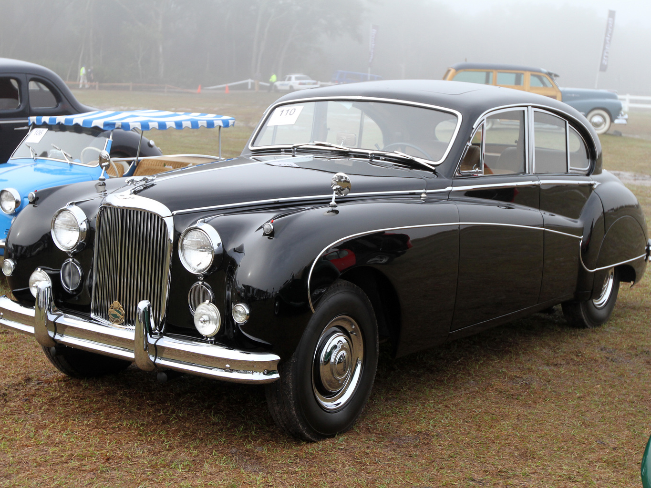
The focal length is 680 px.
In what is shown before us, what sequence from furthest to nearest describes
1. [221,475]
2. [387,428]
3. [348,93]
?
[348,93] > [387,428] > [221,475]

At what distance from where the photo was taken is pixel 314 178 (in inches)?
143

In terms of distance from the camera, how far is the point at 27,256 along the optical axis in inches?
141

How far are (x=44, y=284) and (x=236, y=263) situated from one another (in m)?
1.06

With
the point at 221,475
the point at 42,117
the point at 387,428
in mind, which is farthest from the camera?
the point at 42,117

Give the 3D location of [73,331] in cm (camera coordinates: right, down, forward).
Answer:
(-120, 42, 323)

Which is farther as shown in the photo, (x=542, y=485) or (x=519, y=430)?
(x=519, y=430)

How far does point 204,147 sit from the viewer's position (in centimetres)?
1714

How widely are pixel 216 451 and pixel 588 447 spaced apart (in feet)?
5.87

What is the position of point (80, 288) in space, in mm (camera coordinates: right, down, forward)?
(-1236, 225, 3429)

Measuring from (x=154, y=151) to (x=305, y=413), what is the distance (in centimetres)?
545

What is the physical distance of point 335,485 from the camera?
287 centimetres

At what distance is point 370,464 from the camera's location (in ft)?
10.0

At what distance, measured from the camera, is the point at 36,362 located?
4205mm

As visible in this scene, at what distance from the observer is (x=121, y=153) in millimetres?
7609

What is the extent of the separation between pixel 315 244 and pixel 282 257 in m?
0.18

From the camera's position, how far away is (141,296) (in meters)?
3.19

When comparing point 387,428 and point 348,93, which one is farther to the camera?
point 348,93

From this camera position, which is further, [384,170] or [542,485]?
[384,170]

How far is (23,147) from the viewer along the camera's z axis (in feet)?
22.7

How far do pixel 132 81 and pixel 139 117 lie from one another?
1924 inches

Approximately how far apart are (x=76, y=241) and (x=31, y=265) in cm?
35

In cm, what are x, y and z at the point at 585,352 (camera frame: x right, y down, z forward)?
(182, 76, 477)
